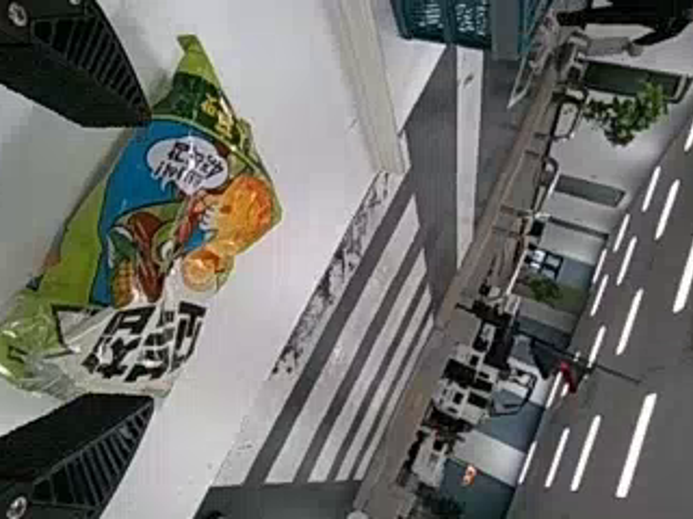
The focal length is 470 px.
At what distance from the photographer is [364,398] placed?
177.62 inches

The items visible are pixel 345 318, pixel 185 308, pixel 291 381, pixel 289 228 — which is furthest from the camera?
pixel 345 318

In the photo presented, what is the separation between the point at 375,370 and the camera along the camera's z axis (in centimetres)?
445.8

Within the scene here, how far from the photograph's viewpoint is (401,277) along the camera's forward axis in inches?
162.25

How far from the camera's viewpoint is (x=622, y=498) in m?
5.346

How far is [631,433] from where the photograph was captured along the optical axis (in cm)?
593.1

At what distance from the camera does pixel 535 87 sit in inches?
275.13

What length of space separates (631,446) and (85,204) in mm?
6655

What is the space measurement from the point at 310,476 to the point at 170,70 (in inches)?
157.38

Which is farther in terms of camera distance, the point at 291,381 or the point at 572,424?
the point at 572,424

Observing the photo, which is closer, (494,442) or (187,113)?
(187,113)

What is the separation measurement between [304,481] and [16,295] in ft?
12.663

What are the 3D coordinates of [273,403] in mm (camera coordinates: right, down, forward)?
(-408, 808, 2624)

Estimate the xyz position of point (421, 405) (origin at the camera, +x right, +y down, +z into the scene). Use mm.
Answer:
(1157, 2283, 7395)

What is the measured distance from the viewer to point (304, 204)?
1.807ft

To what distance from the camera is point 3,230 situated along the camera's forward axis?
0.249m

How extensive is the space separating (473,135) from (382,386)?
8.887 ft

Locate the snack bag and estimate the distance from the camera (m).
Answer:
[152, 228], 0.263 m
